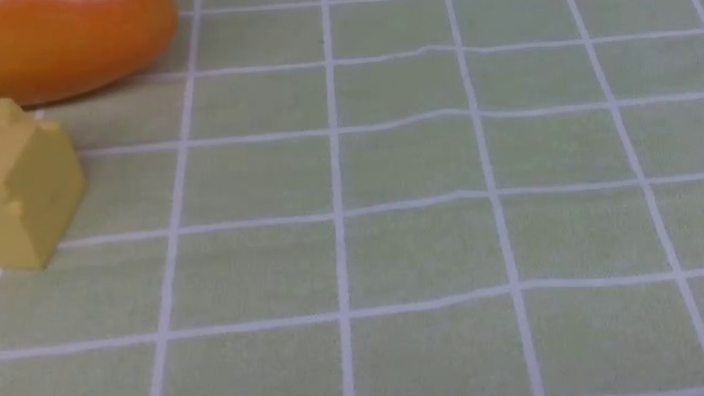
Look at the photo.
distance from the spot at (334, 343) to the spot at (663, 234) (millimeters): 99
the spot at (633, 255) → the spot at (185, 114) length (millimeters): 156
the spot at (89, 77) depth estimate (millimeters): 339
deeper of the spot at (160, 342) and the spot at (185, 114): spot at (185, 114)
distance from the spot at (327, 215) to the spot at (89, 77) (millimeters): 95
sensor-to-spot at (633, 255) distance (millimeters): 279
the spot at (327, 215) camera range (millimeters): 304
